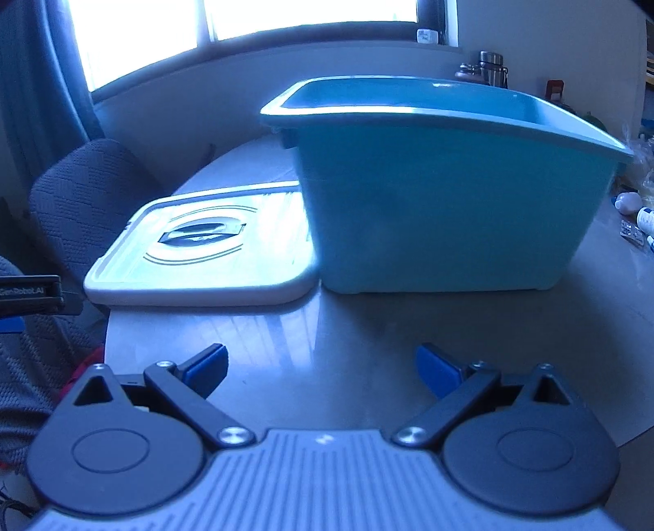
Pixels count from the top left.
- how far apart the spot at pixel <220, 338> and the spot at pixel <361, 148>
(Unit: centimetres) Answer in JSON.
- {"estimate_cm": 17.3}
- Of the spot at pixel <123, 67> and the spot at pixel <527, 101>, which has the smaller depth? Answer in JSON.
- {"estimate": "spot at pixel <527, 101>"}
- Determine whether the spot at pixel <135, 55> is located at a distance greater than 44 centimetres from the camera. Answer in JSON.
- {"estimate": true}
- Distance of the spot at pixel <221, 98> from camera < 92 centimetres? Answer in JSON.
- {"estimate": true}
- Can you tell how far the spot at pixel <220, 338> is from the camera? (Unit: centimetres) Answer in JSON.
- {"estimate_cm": 22.8}
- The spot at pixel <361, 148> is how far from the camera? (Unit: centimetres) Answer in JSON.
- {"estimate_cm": 16.6}
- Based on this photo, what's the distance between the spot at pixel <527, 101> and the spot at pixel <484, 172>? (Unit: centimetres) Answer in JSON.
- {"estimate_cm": 21.3}
